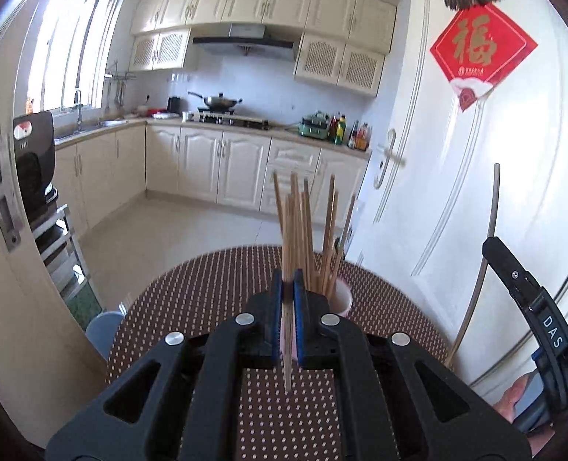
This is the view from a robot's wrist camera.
Prompt: distance from camera to pixel x=328, y=93?
[a] 9.1ft
[b] 6.2ft
[c] 4.2ft
[d] 13.3ft
Response: [b] 6.2ft

Prompt: How far away from the viewer does pixel x=203, y=58 sit?
[a] 5.7ft
[b] 10.6ft
Response: [a] 5.7ft

Prompt: I'd like the distance from the camera to pixel x=97, y=230.
[a] 4.4ft
[b] 2.3ft
Response: [a] 4.4ft

